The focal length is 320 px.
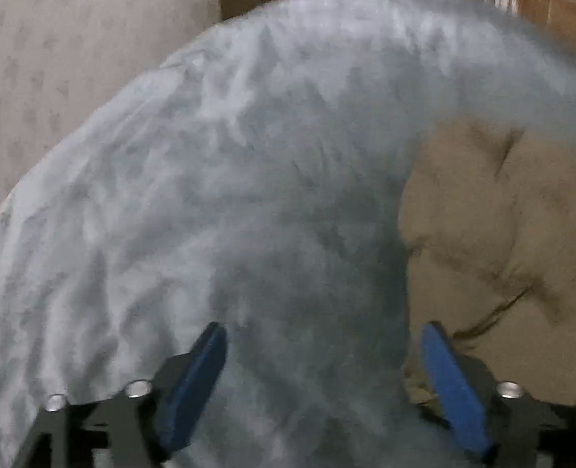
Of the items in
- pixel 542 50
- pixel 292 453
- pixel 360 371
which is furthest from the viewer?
pixel 542 50

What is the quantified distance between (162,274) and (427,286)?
0.710ft

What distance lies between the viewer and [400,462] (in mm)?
168

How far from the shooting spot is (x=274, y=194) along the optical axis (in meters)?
0.32

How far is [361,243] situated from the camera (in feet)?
0.93

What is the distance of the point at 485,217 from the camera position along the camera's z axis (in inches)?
8.04

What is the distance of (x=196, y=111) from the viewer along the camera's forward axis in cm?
43.4

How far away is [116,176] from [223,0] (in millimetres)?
1803

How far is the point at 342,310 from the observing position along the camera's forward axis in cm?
24.6

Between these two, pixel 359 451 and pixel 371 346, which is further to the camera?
pixel 371 346

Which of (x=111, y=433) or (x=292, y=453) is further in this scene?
(x=292, y=453)

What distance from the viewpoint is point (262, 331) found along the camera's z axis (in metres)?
0.23

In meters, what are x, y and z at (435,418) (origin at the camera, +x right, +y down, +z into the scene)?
(0.106, 0.137, 0.189)

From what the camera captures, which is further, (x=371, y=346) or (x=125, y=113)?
(x=125, y=113)

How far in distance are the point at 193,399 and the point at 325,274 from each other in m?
0.19

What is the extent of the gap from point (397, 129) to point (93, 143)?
0.44 m

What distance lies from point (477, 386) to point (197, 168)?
1.117 ft

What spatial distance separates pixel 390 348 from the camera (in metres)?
0.23

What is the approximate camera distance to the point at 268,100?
43.7 centimetres

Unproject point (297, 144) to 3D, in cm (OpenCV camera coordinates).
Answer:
(1.0, -10.7, 37.0)

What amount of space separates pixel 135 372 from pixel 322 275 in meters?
0.17

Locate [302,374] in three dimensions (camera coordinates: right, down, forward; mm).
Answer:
(9, 102, 216)

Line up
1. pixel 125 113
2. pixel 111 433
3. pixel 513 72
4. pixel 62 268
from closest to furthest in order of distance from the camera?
pixel 111 433
pixel 62 268
pixel 125 113
pixel 513 72
